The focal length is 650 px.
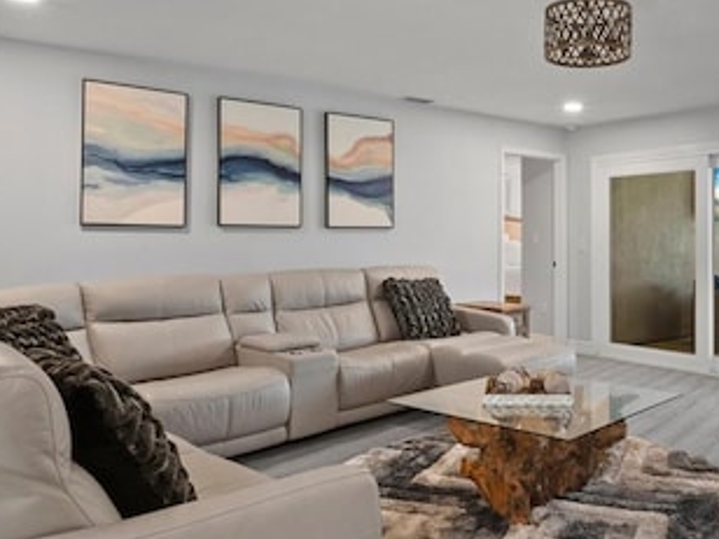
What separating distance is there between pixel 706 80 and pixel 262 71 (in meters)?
3.16

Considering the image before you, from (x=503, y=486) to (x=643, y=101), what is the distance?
3.75m

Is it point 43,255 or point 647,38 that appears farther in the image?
point 43,255

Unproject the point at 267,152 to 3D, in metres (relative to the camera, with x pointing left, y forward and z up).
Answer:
(0.61, 4.92, 0.85)

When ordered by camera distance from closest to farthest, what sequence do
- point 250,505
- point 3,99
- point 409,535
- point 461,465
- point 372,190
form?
point 250,505
point 409,535
point 461,465
point 3,99
point 372,190

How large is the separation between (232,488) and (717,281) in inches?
183

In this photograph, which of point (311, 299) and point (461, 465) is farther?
point (311, 299)

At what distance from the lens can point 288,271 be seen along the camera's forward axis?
486cm

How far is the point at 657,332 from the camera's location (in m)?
5.72

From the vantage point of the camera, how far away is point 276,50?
4175 millimetres

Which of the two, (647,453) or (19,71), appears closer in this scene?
(647,453)

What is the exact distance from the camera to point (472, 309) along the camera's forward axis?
5.30 meters

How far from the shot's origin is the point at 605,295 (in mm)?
6171

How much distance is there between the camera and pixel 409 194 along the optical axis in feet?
18.4

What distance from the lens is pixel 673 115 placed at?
212 inches

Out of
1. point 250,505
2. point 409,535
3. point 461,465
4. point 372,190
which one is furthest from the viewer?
point 372,190

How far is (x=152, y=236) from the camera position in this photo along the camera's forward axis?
4.62m

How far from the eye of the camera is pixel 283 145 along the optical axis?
16.3 feet

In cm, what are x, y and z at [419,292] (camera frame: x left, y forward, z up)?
(-49, 502, -18)

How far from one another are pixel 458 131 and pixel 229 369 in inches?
121

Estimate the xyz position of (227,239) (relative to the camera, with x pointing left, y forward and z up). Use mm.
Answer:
(856, 4848, 217)

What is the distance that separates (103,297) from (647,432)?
3.25 meters

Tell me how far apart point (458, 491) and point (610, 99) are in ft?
11.6
